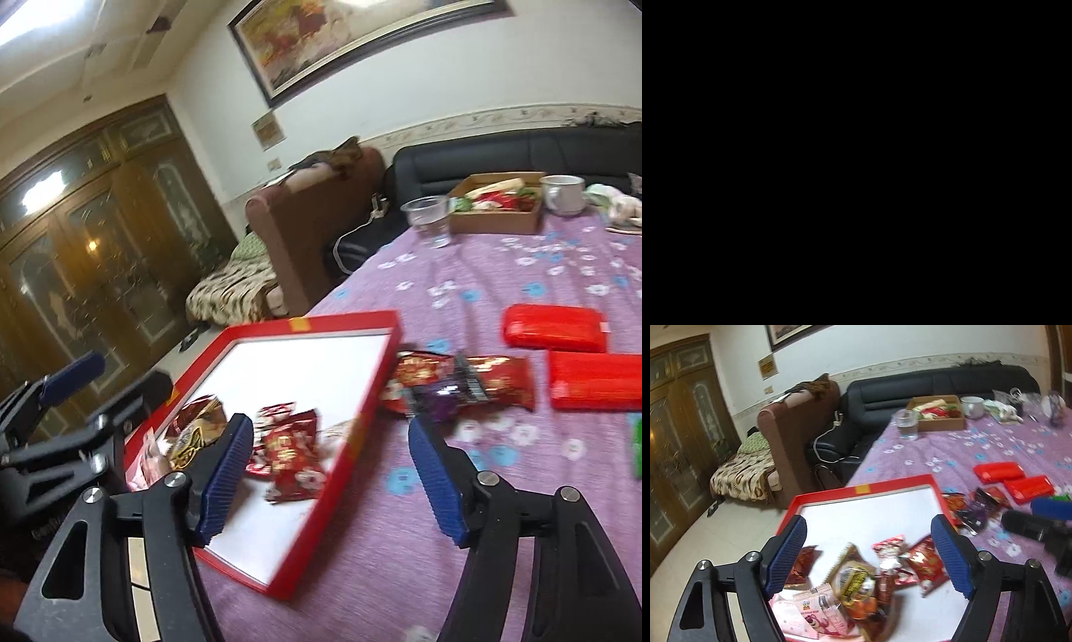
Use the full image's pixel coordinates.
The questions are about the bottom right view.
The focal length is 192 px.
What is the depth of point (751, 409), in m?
2.423
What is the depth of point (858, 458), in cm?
130.8
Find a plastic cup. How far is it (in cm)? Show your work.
Position in the image: (907, 425)
Endpoints: (895, 425), (918, 425)
Size in pixels = 918 − 895 = 23 px
Physical size ≈ 6.6 cm
Distance from the camera = focal length × physical size ÷ size in pixels = 192 × 6.6 ÷ 23 = 55.1 cm
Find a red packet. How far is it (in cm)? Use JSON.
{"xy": [927, 563], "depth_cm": 17.7}
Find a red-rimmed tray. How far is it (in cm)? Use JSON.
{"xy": [859, 493], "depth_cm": 34.0}
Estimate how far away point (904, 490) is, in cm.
33.2
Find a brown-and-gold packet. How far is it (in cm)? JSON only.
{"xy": [856, 584], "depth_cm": 15.8}
